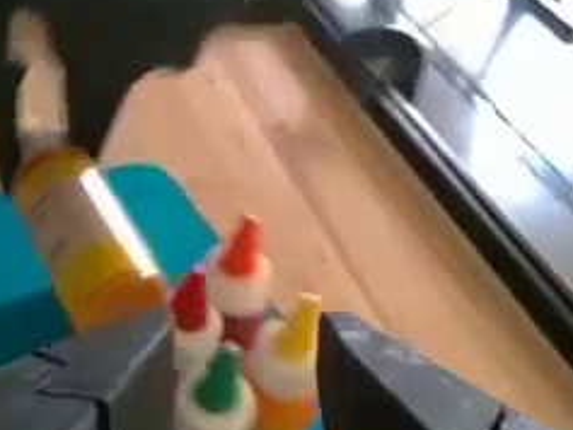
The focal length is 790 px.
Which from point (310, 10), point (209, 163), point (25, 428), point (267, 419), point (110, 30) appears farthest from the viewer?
point (310, 10)

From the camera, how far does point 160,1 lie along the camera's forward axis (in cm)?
21.5

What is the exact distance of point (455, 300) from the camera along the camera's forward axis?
47.7 centimetres

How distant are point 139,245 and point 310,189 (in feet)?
0.87

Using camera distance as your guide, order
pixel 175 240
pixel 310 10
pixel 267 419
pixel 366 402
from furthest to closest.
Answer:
pixel 310 10 > pixel 175 240 > pixel 267 419 > pixel 366 402

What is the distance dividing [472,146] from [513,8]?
110.6 cm

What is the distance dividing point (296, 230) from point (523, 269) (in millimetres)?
137

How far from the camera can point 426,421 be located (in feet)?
0.24

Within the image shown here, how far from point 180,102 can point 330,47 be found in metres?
0.16

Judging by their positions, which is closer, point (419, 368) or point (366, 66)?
point (419, 368)

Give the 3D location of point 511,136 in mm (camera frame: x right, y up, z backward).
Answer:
(647, 232, -2401)

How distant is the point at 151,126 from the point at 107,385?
478mm

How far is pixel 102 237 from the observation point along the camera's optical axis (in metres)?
0.26

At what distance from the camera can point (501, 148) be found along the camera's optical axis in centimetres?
234.0

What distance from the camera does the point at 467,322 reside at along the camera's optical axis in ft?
1.52

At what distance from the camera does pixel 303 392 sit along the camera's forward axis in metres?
0.28

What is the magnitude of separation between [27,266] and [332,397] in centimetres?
29.6

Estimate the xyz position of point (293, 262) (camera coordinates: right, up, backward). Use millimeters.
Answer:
(2, -28, -468)

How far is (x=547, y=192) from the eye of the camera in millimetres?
2215

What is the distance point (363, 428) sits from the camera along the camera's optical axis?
8.7 centimetres

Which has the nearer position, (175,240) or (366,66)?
(175,240)

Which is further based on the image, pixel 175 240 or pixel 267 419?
pixel 175 240

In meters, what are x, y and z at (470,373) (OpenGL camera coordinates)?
(0.095, -0.084, -0.434)
